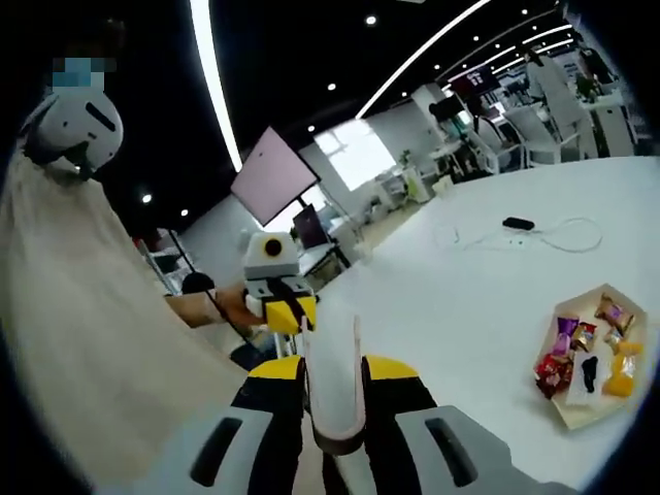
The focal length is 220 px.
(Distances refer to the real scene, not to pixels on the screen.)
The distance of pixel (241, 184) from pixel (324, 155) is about 430.3 centimeters.
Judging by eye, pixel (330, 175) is 500.7 centimeters from the camera.
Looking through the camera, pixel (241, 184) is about 116.7 centimeters away.
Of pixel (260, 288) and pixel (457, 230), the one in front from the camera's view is pixel (260, 288).
